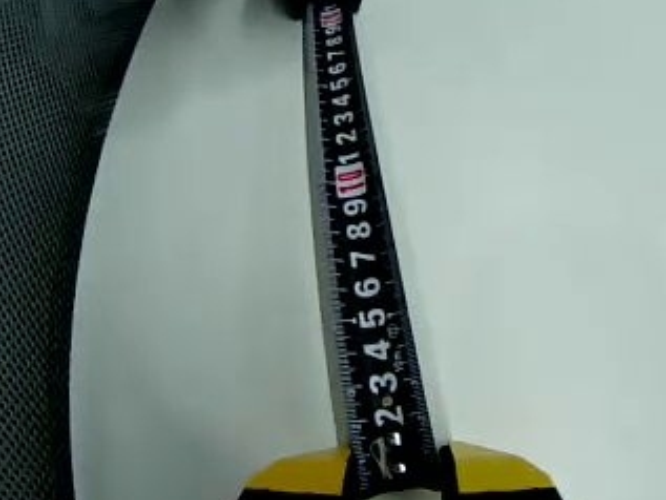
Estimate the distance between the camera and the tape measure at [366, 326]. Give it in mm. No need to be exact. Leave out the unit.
132
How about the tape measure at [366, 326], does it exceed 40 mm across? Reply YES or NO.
NO
